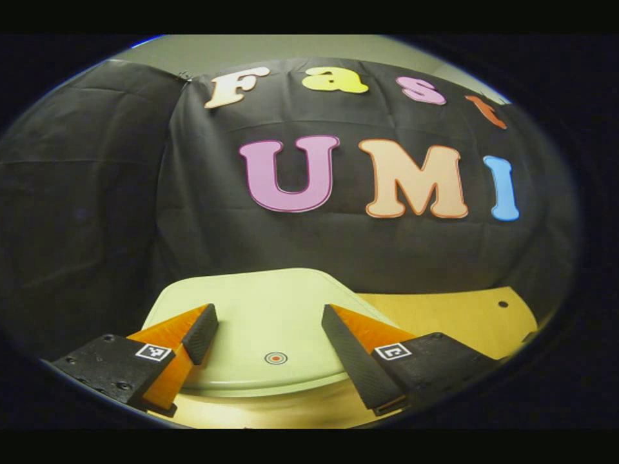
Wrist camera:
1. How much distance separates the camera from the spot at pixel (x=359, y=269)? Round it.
68 centimeters
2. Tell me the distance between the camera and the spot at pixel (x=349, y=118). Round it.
54 centimeters
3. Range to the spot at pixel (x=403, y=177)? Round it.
56 centimeters
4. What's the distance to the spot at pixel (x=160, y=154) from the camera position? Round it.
57 centimeters
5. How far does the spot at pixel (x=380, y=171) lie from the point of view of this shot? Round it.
56 centimeters
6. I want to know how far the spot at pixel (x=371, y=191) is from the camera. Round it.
59 centimeters
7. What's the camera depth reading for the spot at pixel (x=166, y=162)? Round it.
60 centimeters
